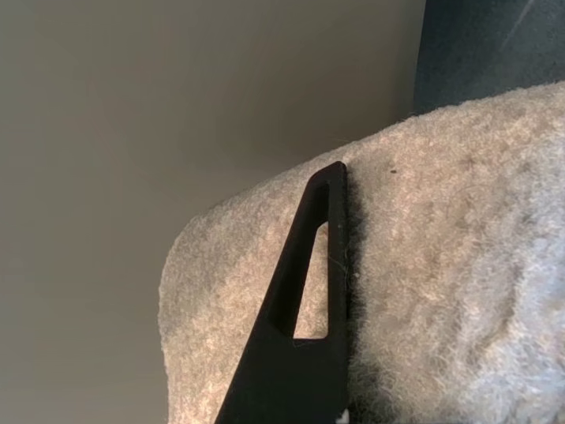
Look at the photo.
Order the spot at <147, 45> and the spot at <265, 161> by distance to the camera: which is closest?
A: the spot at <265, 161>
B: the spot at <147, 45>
B
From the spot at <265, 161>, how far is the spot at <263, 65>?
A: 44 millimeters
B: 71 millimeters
B
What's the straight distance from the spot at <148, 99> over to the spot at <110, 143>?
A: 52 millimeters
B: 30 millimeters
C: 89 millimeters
B
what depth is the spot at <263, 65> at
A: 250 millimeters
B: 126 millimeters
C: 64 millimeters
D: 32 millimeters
A
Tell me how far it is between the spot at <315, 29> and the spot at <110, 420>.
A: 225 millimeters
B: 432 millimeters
B
